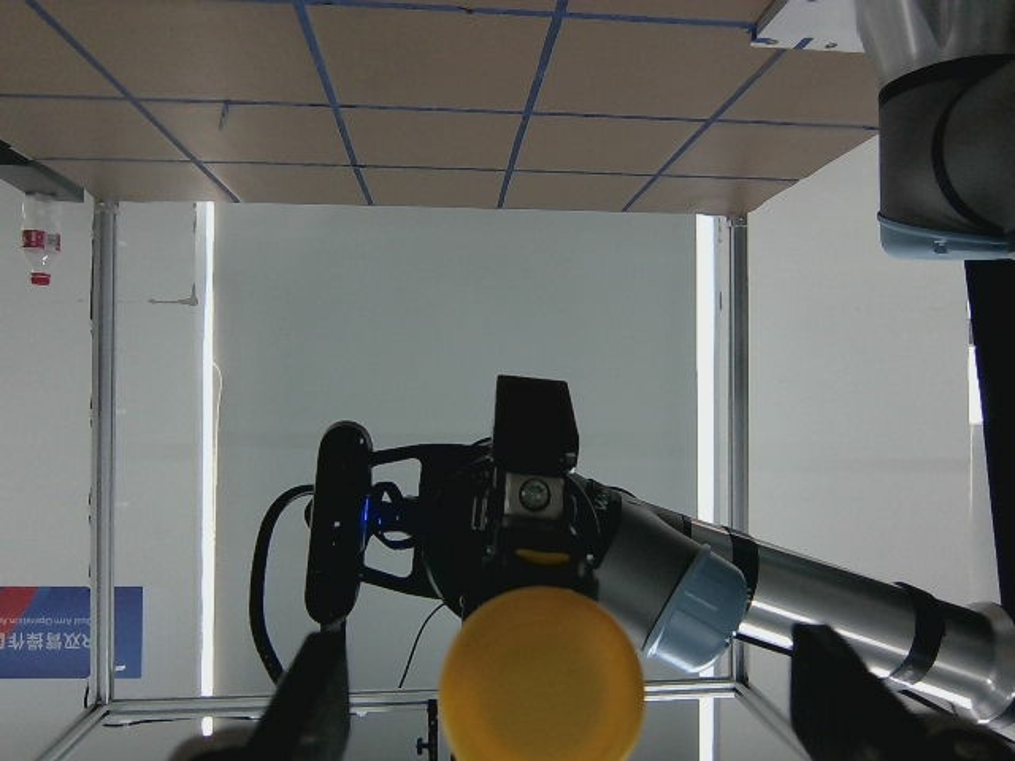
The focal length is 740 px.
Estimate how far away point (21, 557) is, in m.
2.358
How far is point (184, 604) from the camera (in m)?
2.436
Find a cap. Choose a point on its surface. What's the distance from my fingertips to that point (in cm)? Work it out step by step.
Where the fingertips would meet: pixel (565, 646), depth: about 16.0 cm
Cap: pixel (541, 680), depth: about 14.9 cm
Ahead = object depth - fingertip depth = 14.9 - 16.0 = -1.1 cm
Right of the fingertips: about -0.6 cm
Down from the fingertips: about 0.3 cm
Distance = sqrt(ahead^2 + right^2 + down^2) = sqrt((-1.1)^2 + (-0.6)^2 + 0.3^2) = 1.3 cm
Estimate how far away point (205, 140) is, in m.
1.022
